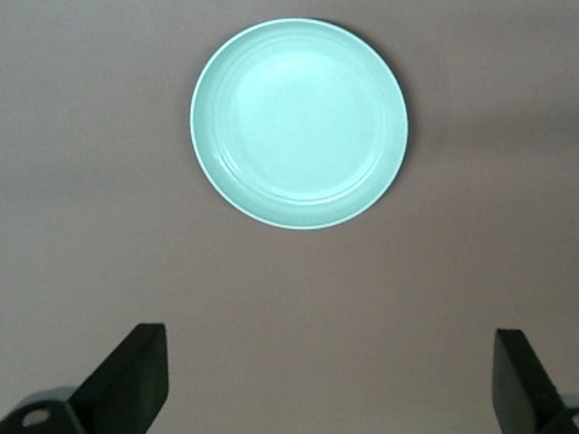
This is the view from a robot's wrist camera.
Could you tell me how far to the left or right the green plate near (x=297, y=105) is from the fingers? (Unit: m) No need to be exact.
0.06 m left.
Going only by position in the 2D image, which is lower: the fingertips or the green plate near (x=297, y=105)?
The fingertips.
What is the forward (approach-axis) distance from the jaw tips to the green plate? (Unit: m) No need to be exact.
0.37 m.
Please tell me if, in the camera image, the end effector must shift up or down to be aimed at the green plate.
Up.
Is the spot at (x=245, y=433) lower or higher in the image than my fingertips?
Lower.
